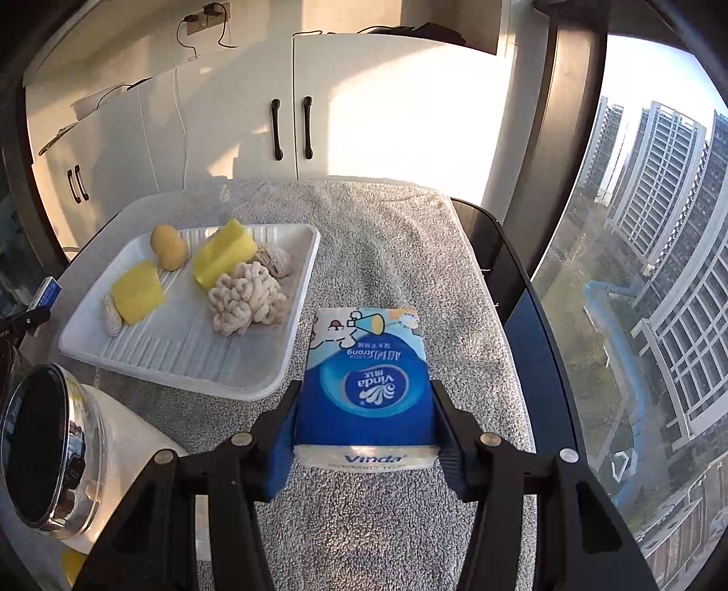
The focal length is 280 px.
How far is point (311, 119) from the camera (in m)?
0.420
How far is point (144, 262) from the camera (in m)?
0.243
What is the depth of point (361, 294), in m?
0.256
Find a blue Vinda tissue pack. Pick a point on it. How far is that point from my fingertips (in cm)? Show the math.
Where the fingertips would meet: pixel (367, 392), depth ≈ 12.9 cm
Blue Vinda tissue pack: pixel (365, 403), depth ≈ 9.4 cm
Forward = object depth - fingertip depth = 9.4 - 12.9 = -3.5 cm
Right of the fingertips ≈ -0.1 cm
Down from the fingertips ≈ -0.6 cm
Distance = sqrt(forward^2 + right^2 + down^2) = sqrt((-3.5)^2 + (-0.1)^2 + (-0.6)^2) = 3.6 cm
